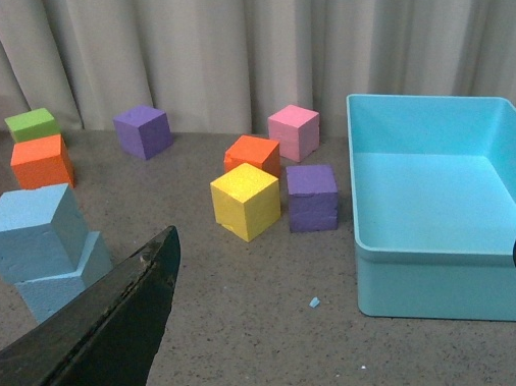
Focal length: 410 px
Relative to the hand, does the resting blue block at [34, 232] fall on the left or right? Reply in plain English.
To center on the resting blue block at [34, 232], the arm must translate left.

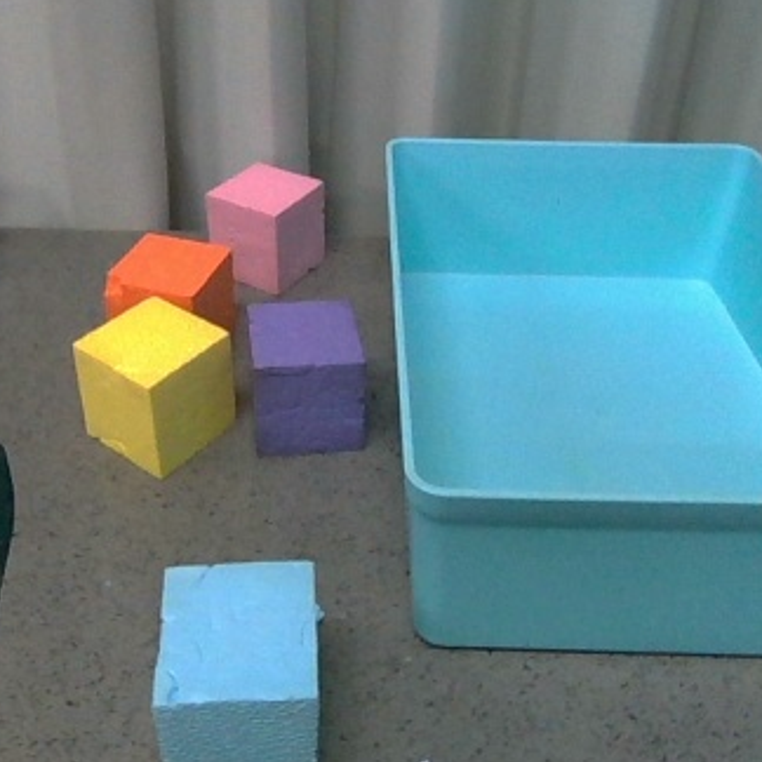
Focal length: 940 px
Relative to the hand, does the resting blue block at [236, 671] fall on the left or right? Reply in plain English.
To center on the resting blue block at [236, 671], the arm must translate left.

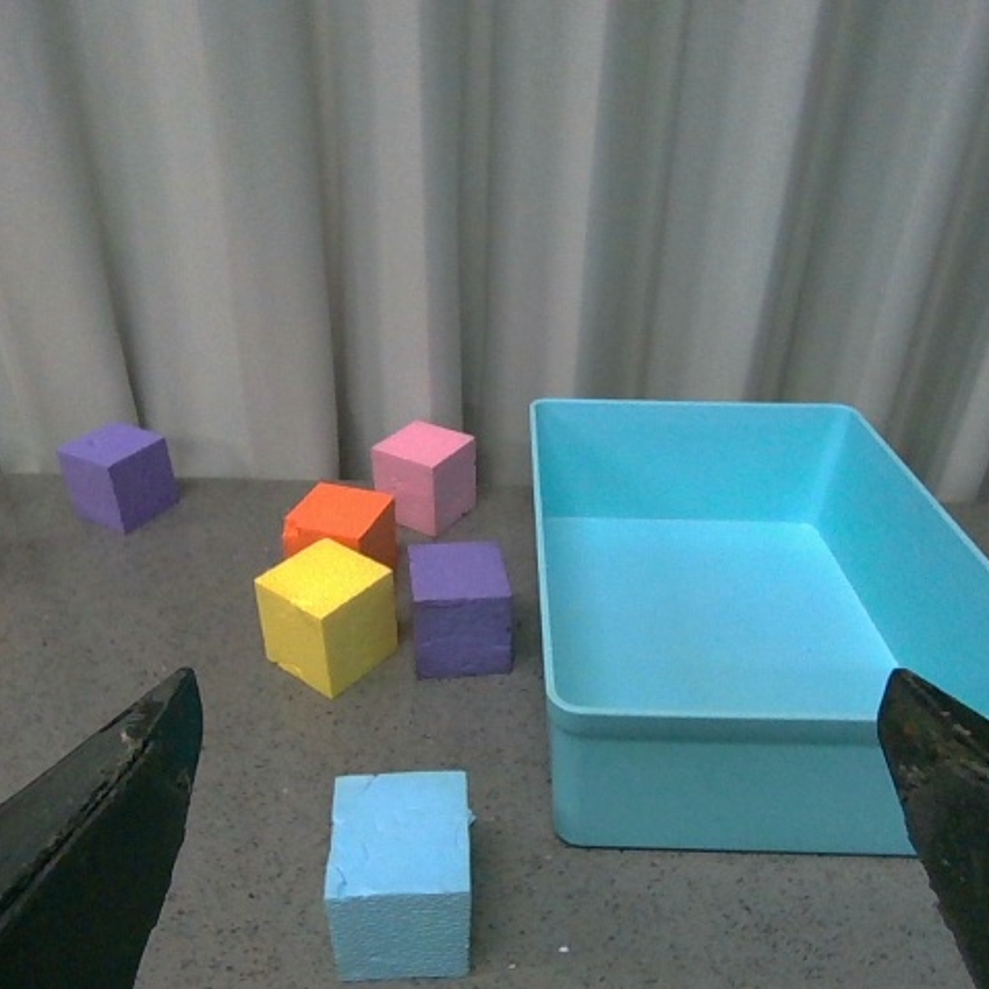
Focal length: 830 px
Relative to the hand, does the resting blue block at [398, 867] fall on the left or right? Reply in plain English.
To center on the resting blue block at [398, 867], the arm must translate left.

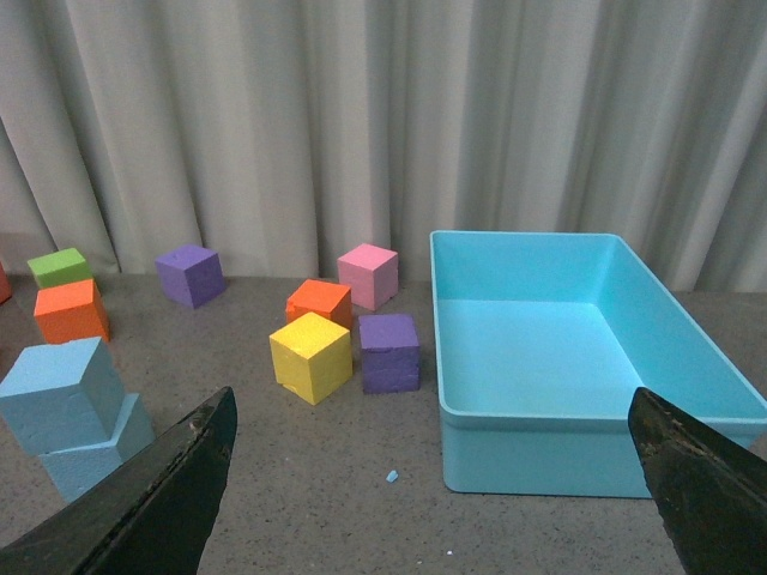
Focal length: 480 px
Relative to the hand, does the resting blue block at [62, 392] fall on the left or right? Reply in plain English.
To center on the resting blue block at [62, 392], the arm must translate left.

